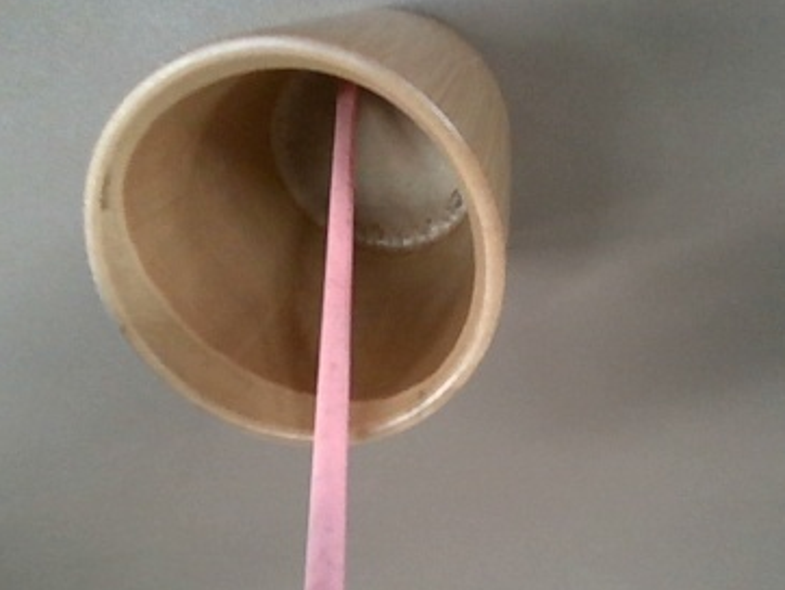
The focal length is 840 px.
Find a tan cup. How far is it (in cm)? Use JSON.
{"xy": [213, 159], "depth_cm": 21.2}
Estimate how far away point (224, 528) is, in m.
0.351
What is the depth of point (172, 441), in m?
0.335
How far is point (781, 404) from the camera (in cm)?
29.0
